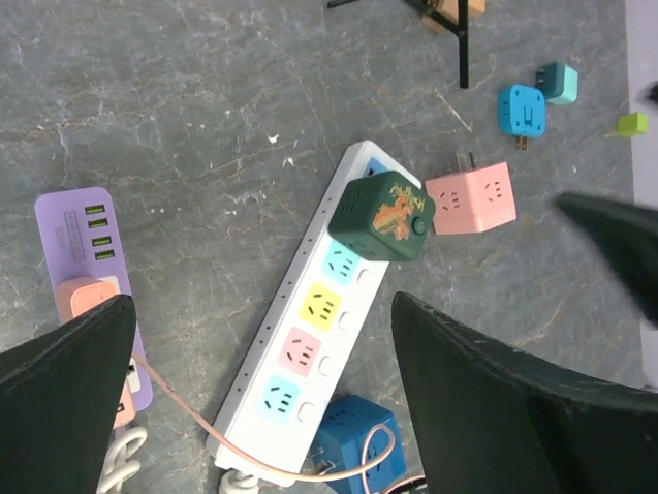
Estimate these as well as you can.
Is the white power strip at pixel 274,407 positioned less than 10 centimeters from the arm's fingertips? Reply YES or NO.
NO.
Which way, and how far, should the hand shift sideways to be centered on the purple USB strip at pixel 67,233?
Close to 12.8 centimeters left.
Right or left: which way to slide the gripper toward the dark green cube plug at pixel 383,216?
It's right for the dark green cube plug at pixel 383,216.
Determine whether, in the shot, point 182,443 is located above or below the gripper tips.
Point 182,443 appears below the gripper tips in the shot.
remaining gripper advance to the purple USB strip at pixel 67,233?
Approx. 11.4 centimeters.
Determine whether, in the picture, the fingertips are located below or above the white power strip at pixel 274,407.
The fingertips appear above the white power strip at pixel 274,407 in the picture.
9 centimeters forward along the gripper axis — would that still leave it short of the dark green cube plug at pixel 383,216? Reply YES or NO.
YES.
